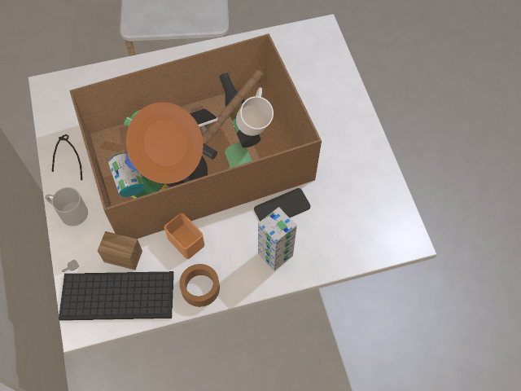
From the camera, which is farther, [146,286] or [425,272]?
[425,272]

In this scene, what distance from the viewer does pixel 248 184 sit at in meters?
1.769

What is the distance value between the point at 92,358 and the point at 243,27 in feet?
5.658

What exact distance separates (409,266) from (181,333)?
952 millimetres

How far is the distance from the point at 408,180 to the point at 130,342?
1.341m

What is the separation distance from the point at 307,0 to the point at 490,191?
1.330 meters

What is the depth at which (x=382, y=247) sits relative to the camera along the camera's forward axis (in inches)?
70.87

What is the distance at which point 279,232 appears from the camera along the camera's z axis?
159.3cm

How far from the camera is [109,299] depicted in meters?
1.709

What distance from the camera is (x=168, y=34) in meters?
2.529

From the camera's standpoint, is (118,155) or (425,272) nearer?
(118,155)

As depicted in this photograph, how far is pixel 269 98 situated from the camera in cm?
203.2

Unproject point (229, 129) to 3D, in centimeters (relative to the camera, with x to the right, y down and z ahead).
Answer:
(-9.8, -20.7, 197.9)

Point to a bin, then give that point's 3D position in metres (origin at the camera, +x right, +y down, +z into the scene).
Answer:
(184,235), at (-0.218, 0.115, 1.811)

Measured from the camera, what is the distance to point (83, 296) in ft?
5.618

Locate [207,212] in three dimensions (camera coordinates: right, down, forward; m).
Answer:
(-0.154, 0.048, 1.823)

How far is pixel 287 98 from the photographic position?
188.2cm

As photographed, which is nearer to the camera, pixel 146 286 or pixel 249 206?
pixel 146 286
